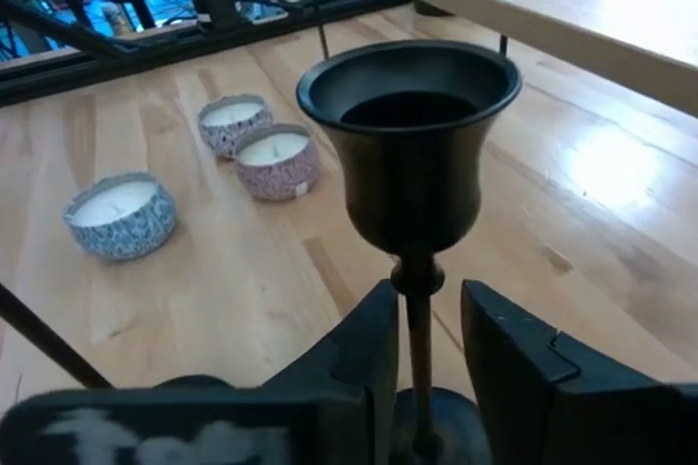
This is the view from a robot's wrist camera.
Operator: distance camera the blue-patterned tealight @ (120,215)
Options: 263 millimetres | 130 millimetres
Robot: 263 millimetres
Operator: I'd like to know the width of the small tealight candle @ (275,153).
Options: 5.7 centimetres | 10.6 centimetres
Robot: 5.7 centimetres
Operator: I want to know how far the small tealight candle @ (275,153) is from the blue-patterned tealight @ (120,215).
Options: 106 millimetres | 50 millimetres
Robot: 106 millimetres
